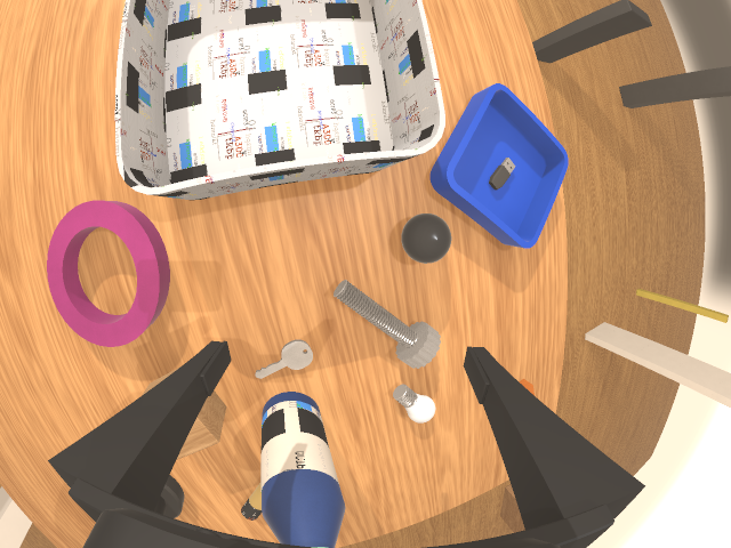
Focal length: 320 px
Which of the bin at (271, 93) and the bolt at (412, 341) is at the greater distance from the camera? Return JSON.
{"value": "bolt"}
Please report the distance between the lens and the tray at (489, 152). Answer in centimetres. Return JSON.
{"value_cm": 26.4}
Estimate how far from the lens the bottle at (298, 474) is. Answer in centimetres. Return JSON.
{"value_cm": 16.4}
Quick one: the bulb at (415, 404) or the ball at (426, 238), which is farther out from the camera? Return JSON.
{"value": "bulb"}
